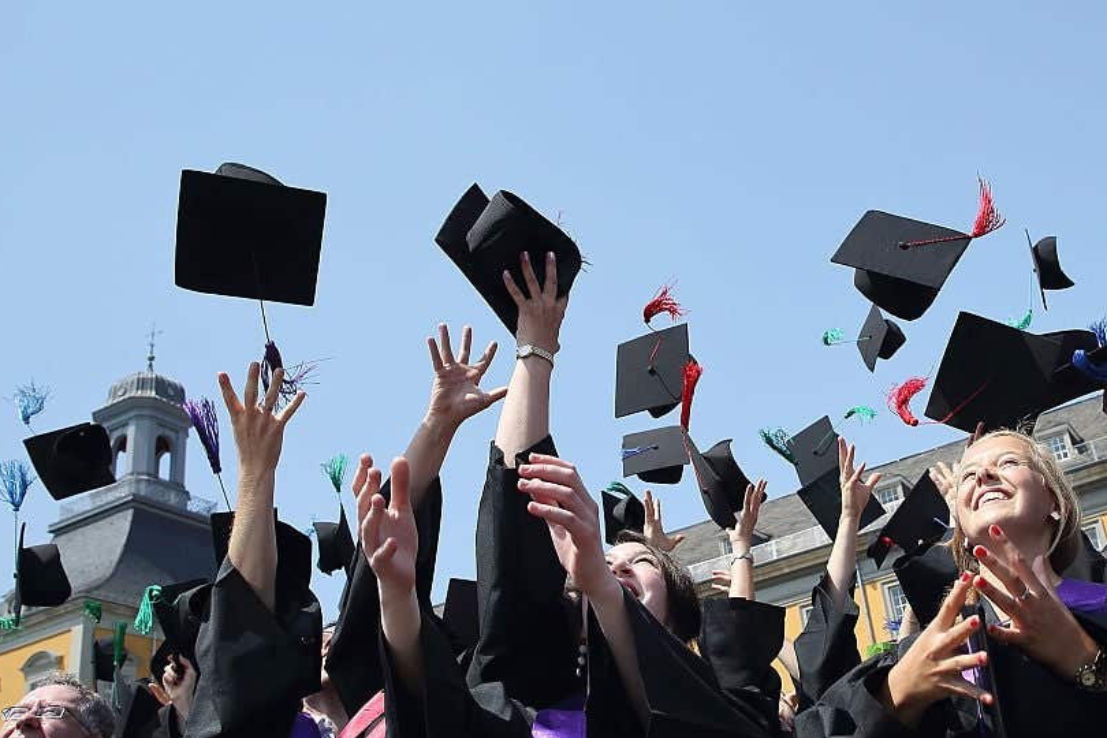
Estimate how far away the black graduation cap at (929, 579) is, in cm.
373.0
